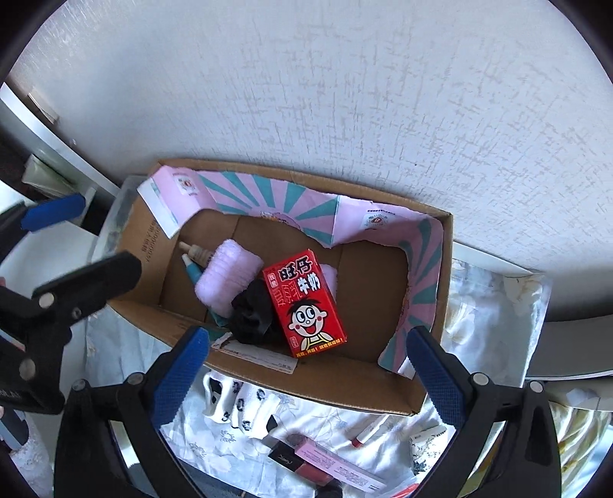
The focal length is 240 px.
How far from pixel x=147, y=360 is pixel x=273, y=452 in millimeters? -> 214
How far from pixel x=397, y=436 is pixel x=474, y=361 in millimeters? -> 135
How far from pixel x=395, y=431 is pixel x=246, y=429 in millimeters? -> 176
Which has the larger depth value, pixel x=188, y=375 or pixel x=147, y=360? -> pixel x=147, y=360
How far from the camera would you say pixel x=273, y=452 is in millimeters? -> 217
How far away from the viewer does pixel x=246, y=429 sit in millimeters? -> 212
